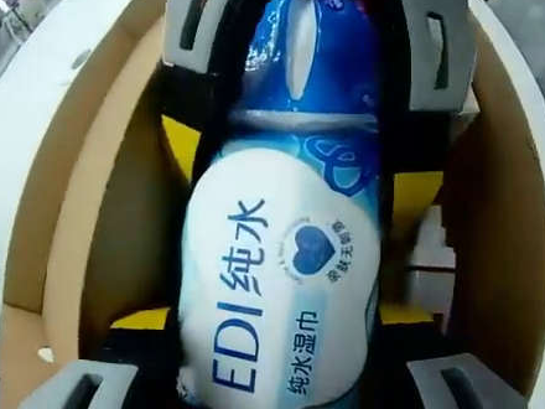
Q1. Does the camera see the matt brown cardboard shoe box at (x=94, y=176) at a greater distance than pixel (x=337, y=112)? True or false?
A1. True.

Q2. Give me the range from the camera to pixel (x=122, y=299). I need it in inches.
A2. Around 3.2in.

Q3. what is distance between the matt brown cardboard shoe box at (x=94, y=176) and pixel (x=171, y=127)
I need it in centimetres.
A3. Around 12.4cm.

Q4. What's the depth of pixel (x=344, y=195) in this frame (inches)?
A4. Around 3.8in.

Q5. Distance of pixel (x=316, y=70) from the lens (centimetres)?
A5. Around 11.7cm.

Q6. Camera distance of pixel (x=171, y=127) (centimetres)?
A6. Around 9.8cm.

